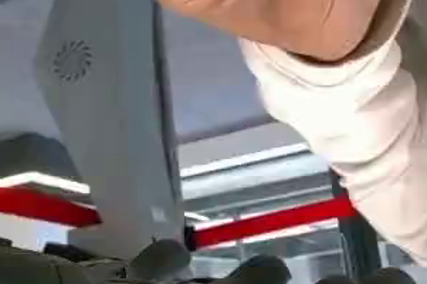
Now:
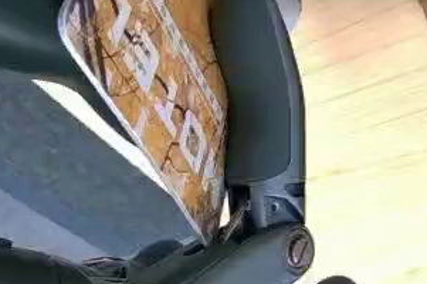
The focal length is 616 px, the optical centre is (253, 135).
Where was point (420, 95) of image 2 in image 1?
out of view
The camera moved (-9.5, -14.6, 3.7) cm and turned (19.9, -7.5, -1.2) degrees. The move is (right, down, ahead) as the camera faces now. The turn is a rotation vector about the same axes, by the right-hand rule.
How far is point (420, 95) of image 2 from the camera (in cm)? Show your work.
Same point in image 1: out of view, so can't triangulate
Estimated depth ≈ 29.4 cm
